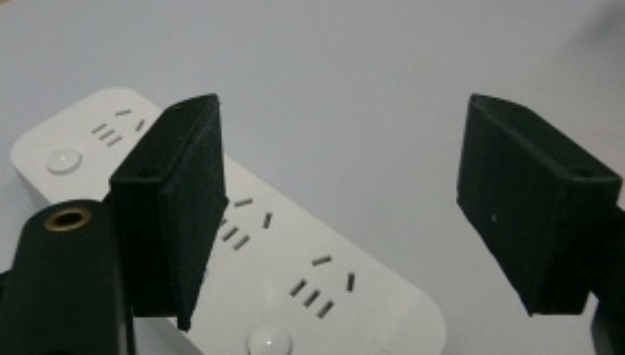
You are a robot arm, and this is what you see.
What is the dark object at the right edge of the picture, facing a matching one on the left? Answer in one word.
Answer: Gripper
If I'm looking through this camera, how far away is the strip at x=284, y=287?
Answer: 17.8 cm.
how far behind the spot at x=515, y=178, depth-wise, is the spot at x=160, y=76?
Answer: Estimated 21.8 cm.
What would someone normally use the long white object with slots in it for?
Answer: Plugging in electrical devices
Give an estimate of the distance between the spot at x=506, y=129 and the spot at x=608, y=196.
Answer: Straight line: 2.2 cm.
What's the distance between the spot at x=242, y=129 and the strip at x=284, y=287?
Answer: About 12.3 cm, straight-line.
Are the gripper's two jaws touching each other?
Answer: No, the jaws are apart with a wide gap between them.
